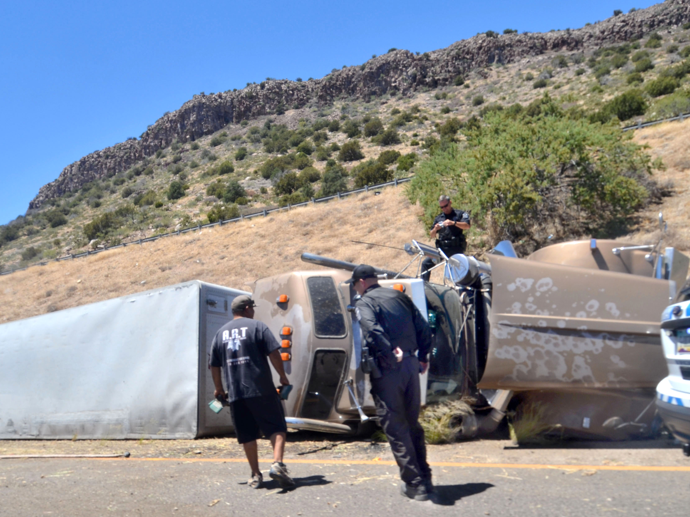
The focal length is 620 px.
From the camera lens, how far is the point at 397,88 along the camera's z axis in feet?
252

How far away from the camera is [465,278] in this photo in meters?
6.55

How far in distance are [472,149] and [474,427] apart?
1577 cm

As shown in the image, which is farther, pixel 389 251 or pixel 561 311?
pixel 389 251

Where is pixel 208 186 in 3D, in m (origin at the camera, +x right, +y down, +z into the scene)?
(-12.66, -6.64, 56.22)

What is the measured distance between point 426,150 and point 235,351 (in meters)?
42.8

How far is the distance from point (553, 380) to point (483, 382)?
0.60 metres

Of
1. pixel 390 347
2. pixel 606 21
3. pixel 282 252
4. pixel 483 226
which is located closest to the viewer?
pixel 390 347

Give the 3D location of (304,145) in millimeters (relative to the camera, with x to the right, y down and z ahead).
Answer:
(-4110, -11263, 61527)

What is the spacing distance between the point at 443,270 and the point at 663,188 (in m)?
16.5

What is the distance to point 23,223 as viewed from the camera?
68.5 metres

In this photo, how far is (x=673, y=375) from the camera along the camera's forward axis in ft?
13.5

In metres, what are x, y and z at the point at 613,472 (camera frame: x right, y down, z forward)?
(2.05, 1.65, 4.89)

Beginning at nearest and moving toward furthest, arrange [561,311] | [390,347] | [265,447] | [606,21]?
[390,347], [561,311], [265,447], [606,21]

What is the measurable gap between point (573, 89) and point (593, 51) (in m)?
15.7

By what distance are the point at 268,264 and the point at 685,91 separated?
26.3 m

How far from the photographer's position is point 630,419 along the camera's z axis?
5924 millimetres

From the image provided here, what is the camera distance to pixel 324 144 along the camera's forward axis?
6235 centimetres

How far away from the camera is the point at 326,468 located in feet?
18.4

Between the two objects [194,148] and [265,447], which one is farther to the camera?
[194,148]

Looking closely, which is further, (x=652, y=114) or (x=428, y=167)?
(x=652, y=114)

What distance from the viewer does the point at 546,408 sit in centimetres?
609

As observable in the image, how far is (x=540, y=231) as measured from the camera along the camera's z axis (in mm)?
19693
